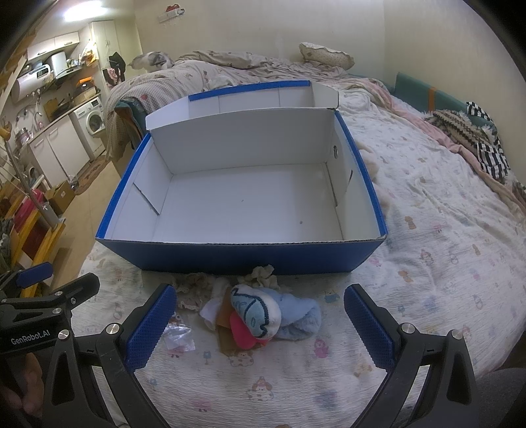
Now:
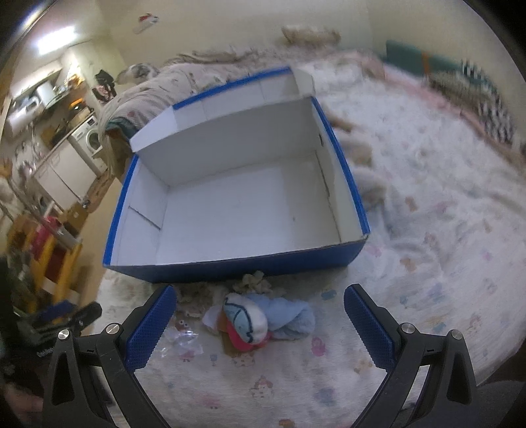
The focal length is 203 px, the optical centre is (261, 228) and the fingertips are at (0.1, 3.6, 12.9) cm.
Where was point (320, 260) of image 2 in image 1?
[329, 258]
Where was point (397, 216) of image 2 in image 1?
[396, 233]
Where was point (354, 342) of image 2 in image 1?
[355, 344]
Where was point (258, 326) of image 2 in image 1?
[273, 318]
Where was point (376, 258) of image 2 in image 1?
[377, 267]
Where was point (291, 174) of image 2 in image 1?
[300, 179]
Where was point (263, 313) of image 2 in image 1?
[278, 306]
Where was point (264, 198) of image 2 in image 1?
[272, 198]
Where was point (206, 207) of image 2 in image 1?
[211, 198]
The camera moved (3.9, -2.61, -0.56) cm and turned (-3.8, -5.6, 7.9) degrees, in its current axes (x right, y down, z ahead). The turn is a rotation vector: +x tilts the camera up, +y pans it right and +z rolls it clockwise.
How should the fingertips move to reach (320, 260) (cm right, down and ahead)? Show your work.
Same point in image 1: (329, 258)
Lens distortion: too large to triangulate
Estimated depth ≈ 20.5 cm
Right of the camera ≈ 6.2 cm
Down from the camera ≈ 3.3 cm
From the fingertips = (right, down, depth) - fingertips = (6.2, 3.3, 20.5) - (0.1, 3.6, 12.9) = (6.1, -0.3, 7.6) cm
Would the fingertips close on that exact spot? no
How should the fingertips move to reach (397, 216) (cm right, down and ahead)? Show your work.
Same point in image 1: (396, 233)
Lens distortion: too large to triangulate
Estimated depth ≈ 26.9 cm
Right of the camera ≈ 21.6 cm
Down from the camera ≈ -1.9 cm
From the fingertips = (right, down, depth) - fingertips = (21.6, -1.9, 26.9) - (0.1, 3.6, 12.9) = (21.5, -5.5, 14.0) cm
Would the fingertips close on that exact spot? no
